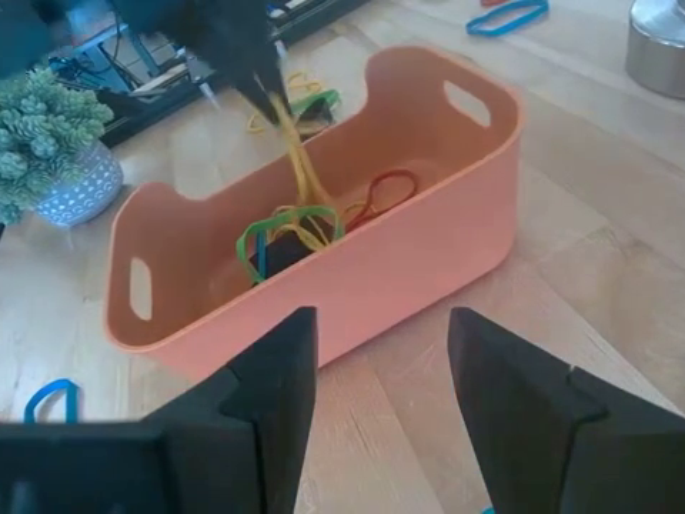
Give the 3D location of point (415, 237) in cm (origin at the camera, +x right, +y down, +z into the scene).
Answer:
(3.1, -0.8, 19.3)

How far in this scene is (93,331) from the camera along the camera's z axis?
0.343m

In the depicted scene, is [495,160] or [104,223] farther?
[104,223]

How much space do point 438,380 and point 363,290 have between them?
57mm

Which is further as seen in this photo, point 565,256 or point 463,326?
point 565,256

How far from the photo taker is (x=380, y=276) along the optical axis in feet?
0.656

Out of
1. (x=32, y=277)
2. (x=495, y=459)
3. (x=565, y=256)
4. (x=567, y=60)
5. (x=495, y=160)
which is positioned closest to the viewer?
(x=495, y=459)

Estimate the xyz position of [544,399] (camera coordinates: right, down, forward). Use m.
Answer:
(0.030, 0.021, 0.067)

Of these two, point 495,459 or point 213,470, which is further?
point 495,459

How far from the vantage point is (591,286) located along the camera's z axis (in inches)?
8.51

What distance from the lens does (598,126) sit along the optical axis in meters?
0.291

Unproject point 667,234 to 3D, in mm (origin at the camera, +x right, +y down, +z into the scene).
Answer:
(156, -11, 220)

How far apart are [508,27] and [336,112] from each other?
0.174m

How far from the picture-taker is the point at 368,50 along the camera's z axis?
0.500 metres

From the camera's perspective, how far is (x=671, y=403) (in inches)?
6.74

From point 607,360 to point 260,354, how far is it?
0.556 feet

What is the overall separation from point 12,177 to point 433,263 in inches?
14.92

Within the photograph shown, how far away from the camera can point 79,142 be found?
414 millimetres

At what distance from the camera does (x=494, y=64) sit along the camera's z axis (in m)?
0.395

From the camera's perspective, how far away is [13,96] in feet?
1.295

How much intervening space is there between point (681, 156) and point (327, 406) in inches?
9.17

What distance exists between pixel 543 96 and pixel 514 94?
16.2 cm

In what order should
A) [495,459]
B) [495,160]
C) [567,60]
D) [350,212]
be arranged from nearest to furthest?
1. [495,459]
2. [495,160]
3. [350,212]
4. [567,60]
